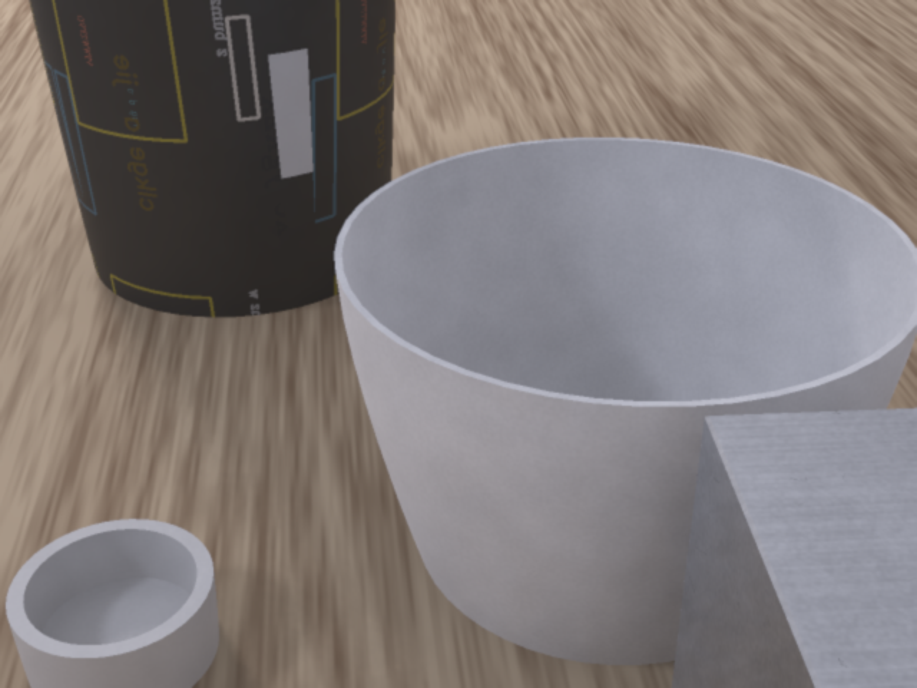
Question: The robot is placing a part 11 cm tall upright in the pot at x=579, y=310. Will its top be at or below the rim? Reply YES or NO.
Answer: NO

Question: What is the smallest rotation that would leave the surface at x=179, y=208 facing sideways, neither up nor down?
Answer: approximately 3°

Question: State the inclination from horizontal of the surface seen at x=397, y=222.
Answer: approximately 85°

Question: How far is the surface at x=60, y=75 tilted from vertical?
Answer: approximately 3°

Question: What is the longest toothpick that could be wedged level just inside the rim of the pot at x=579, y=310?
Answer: approximately 11 cm

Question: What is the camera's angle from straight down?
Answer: approximately 59°

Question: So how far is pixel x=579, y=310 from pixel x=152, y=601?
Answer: approximately 12 cm

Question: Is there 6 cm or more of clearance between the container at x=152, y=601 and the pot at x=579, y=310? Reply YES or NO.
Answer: NO

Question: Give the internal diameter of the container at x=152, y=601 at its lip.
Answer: approximately 3 cm

